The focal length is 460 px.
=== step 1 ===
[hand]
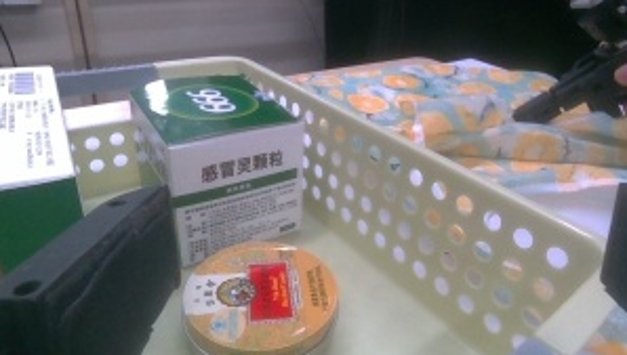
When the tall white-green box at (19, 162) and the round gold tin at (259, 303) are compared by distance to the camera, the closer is the tall white-green box.
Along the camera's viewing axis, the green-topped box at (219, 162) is 23.7cm out.
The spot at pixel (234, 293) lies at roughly 21.2cm from the camera.
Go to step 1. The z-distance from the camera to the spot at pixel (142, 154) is 29.4cm.
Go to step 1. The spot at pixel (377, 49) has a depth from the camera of 155.2cm.
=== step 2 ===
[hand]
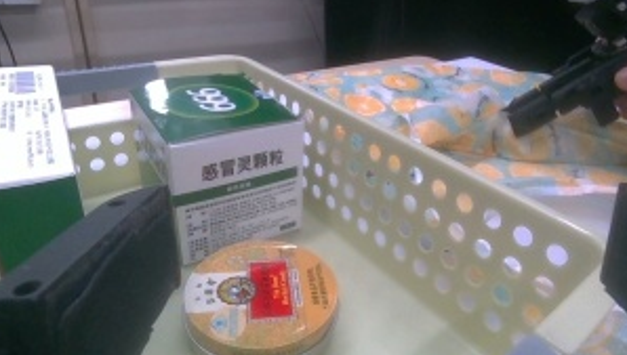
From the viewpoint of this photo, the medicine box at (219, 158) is 23.7cm away.
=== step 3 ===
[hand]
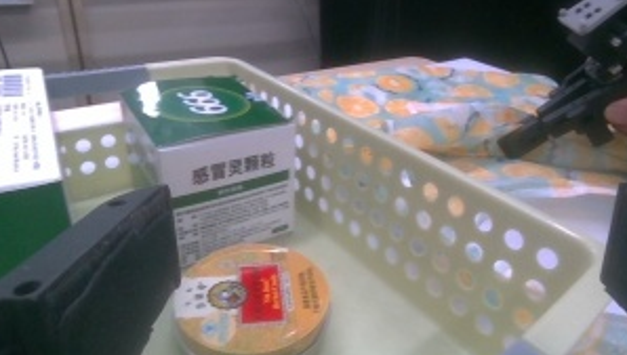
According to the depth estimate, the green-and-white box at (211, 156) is 23.5cm from the camera.
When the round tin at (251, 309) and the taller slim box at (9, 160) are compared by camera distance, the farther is the round tin.
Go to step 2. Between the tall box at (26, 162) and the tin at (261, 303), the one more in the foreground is the tall box.
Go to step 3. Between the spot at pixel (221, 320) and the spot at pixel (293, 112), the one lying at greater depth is the spot at pixel (293, 112).
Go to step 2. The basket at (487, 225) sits 19.4cm from the camera.
